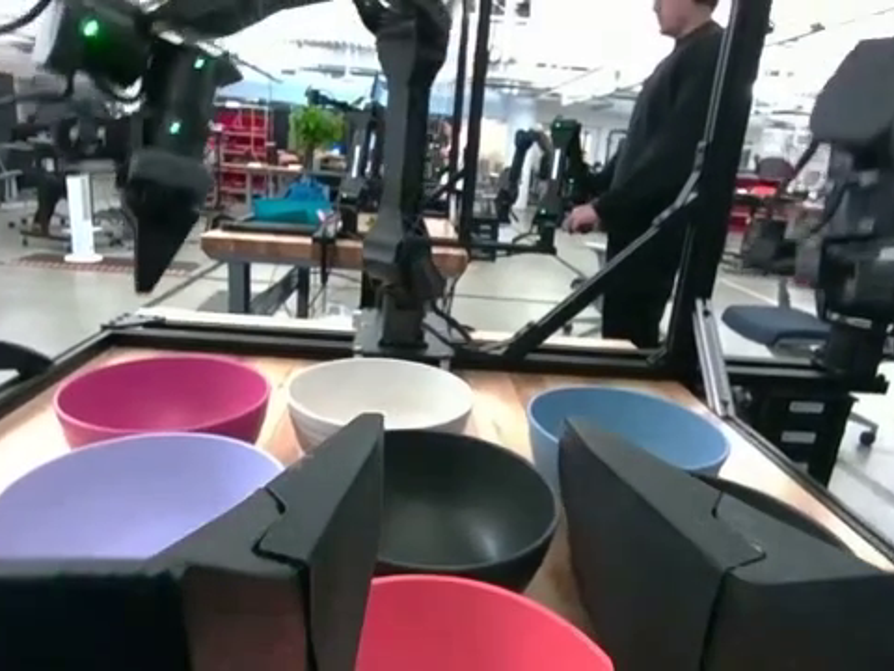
**Question:** in gripper frame, up/down to the red bowl at (470, 630), in meters? Roughly is fine.
**Answer:** Should be 0.16 m down.

**Question:** Project the fingertip-to-red bowl at (470, 630) vector onto the approach axis: how long is it, in meters? Roughly is fine.
**Answer:** 0.11 m or so.

